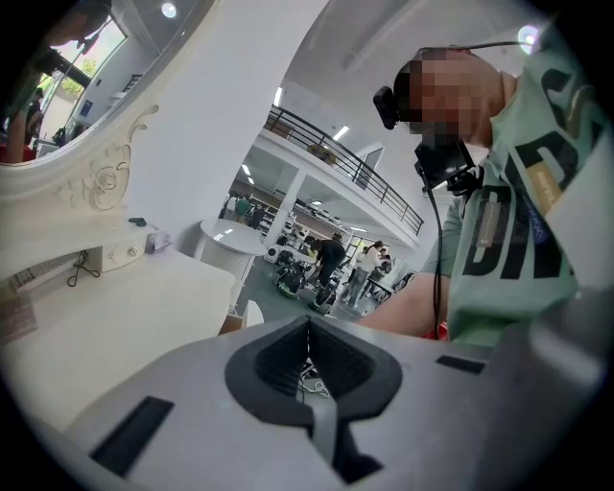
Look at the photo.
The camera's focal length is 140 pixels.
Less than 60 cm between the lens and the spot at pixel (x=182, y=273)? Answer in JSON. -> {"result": true}
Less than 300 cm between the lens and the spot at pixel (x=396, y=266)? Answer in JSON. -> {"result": false}
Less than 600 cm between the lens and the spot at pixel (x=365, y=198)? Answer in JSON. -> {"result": true}
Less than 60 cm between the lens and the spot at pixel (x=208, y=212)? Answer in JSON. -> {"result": false}
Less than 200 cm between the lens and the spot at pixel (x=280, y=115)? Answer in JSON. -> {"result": false}
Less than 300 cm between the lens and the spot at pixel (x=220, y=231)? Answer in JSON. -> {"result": true}
